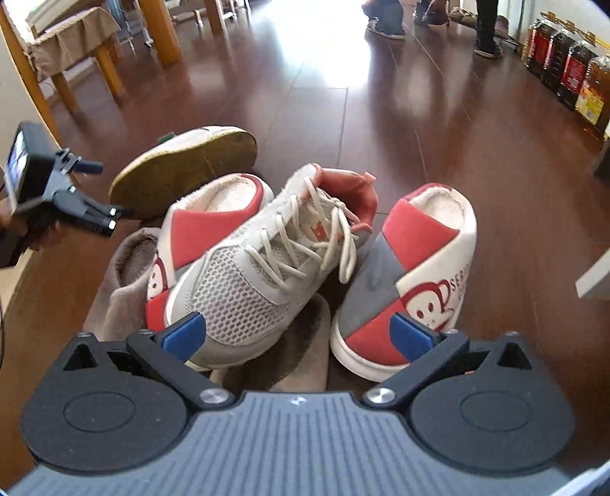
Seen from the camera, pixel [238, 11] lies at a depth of 1.861 m.
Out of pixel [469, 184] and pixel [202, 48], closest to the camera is pixel [469, 184].
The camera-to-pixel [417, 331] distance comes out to 0.103 m.
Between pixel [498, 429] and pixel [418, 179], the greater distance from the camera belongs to pixel [418, 179].
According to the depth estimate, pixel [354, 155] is 0.434 m from the camera.
